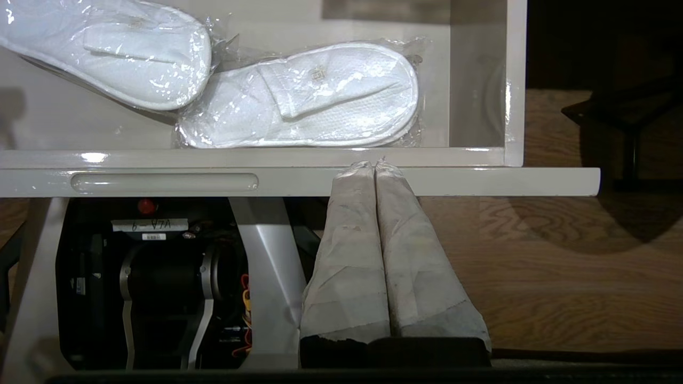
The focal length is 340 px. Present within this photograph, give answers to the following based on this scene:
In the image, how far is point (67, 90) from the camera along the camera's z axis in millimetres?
404

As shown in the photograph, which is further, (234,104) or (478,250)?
(478,250)

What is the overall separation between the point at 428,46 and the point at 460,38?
4.4cm

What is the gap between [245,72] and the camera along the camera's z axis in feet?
1.20

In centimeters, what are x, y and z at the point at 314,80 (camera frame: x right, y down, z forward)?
(-3.2, -12.1, 36.3)

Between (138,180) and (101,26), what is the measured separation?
0.843 ft

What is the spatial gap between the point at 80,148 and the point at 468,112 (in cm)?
45.0

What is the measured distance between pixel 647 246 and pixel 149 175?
104.7 cm

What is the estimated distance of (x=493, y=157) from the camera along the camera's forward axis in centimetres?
25.4

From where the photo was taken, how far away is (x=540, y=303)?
81.3 centimetres

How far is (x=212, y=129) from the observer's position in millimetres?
370

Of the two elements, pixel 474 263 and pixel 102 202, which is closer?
pixel 102 202

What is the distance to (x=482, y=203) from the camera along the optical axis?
0.80 meters

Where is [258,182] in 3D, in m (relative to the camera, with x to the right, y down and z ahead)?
(-0.054, -0.007, 0.212)

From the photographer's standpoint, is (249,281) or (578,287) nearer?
(249,281)

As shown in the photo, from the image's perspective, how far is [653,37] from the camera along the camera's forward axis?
781 mm

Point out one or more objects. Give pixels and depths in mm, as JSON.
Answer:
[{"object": "slot handle", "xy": [163, 183], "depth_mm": 213}]

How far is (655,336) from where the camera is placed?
0.82 metres
